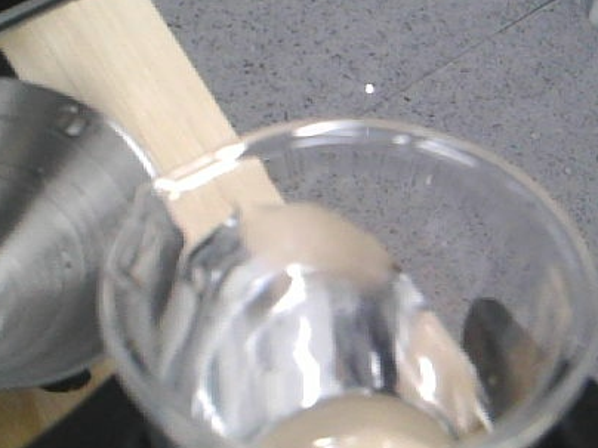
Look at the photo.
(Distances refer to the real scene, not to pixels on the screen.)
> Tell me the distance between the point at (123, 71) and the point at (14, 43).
0.038 metres
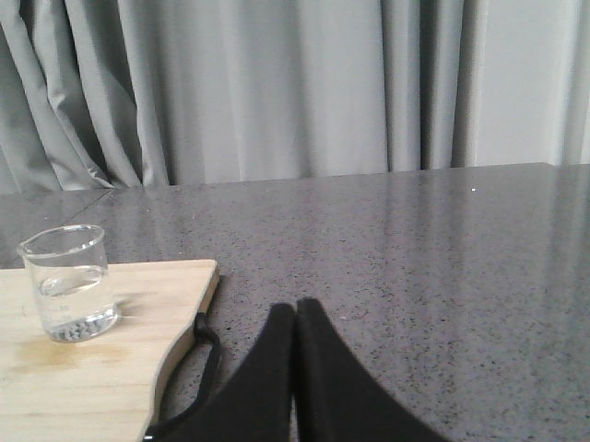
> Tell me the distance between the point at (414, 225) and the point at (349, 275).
0.136 metres
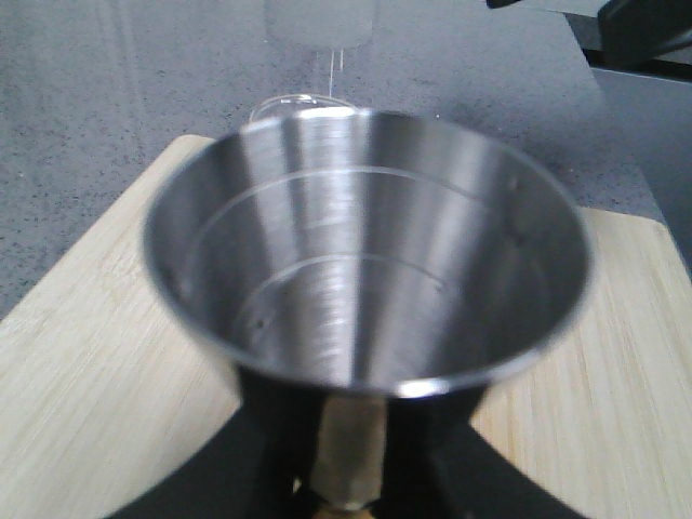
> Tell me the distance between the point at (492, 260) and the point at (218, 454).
0.063 metres
